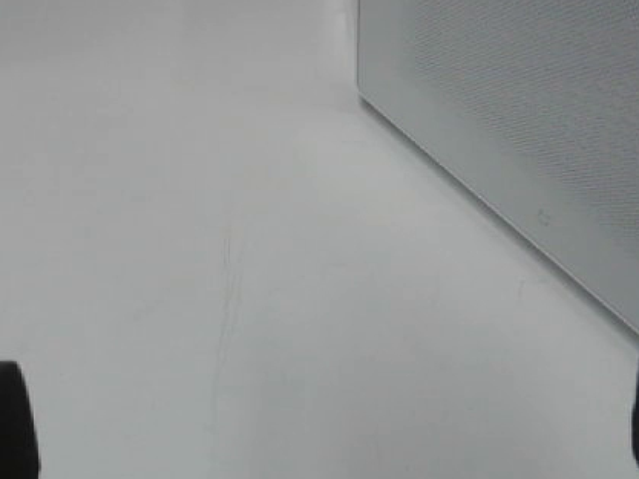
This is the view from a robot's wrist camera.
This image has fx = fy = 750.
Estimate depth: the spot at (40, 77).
0.567 m.
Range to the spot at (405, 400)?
0.389 m.
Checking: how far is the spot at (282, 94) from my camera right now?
0.543 m.
